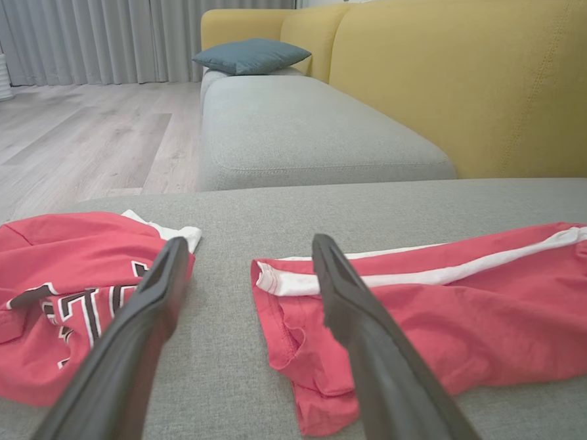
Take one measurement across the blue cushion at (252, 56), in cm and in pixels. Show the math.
Physical size ≈ 61.9 cm
Opposite edges: (195, 56), (308, 56)
Size in the image = 308 - 195 = 113 px
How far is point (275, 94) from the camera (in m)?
1.091
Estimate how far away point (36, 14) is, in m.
3.066
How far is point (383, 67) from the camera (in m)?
1.062
